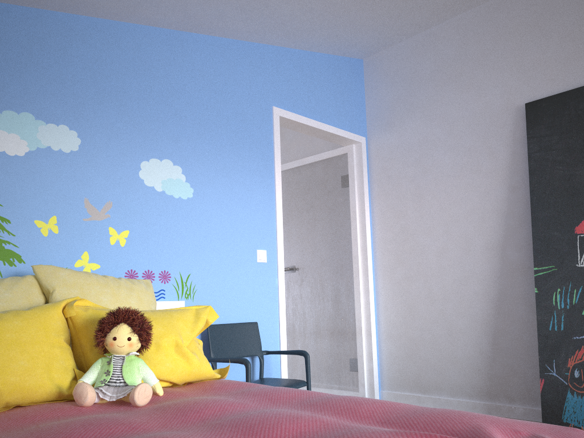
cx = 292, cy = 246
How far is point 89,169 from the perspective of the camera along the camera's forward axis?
2519 millimetres

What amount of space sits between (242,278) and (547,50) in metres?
2.42

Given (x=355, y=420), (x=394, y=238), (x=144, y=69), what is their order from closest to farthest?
(x=355, y=420)
(x=144, y=69)
(x=394, y=238)

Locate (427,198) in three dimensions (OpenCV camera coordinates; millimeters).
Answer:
(1014, -364, 3780)

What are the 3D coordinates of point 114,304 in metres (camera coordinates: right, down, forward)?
(-0.75, 0.24, 2.14)

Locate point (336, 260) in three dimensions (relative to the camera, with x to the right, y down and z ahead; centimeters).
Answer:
(37, 12, 422)

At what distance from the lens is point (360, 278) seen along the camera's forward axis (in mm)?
4046

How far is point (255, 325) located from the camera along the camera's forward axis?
10.1 feet

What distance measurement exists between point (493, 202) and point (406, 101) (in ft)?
3.62

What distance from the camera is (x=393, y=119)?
159 inches

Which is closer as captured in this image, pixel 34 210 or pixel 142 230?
pixel 34 210

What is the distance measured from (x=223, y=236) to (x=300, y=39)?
1542 mm

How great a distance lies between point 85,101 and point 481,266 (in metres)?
2.65

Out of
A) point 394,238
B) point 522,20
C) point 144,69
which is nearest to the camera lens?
point 144,69

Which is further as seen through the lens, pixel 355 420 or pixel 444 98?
pixel 444 98

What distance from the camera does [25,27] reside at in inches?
93.7

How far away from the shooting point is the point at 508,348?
129 inches

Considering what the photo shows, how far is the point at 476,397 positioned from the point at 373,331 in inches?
35.2

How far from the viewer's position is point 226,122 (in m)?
3.17

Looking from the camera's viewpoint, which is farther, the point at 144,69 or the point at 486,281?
the point at 486,281

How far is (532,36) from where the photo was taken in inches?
130

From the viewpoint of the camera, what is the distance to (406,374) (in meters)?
3.82

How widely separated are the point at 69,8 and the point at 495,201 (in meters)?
2.77
